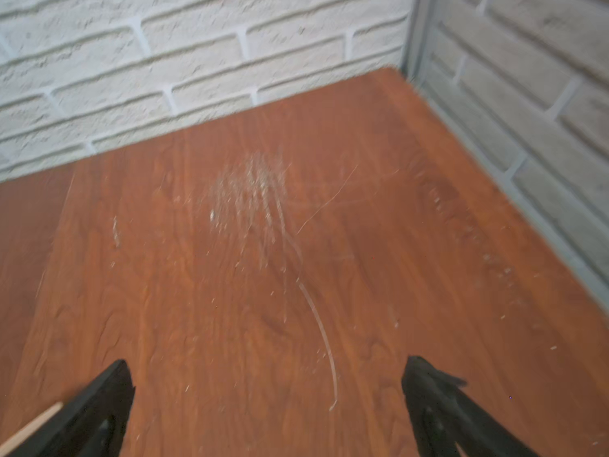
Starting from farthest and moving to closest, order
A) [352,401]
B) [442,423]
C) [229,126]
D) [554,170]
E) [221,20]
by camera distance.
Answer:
[229,126], [221,20], [554,170], [352,401], [442,423]

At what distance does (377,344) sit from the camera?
0.27 meters

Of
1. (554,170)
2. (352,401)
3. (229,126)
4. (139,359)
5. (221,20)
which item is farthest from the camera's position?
(229,126)

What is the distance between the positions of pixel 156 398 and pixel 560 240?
1.469 feet

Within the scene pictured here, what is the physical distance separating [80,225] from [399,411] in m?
0.45

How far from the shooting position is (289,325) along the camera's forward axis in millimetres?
285

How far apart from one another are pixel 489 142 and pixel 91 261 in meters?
0.55

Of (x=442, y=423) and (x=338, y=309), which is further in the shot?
(x=338, y=309)

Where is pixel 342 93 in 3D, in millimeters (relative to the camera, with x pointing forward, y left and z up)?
(468, -60, 214)

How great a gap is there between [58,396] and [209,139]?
36.5 centimetres

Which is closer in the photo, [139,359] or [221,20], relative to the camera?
[139,359]

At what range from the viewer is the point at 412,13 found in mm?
419

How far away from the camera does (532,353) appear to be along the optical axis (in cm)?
26.2

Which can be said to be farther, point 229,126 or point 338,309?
point 229,126

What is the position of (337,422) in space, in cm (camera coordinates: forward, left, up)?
(24.3, -2.5, -15.2)

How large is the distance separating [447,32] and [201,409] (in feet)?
1.75

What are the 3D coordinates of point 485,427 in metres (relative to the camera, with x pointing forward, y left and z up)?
(0.074, -0.043, -0.045)

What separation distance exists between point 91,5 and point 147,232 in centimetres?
27.0

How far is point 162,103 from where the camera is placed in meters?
0.41

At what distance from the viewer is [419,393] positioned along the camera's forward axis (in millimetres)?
92

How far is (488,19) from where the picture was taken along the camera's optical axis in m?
0.34

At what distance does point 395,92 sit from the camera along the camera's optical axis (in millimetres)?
457

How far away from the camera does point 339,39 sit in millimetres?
416
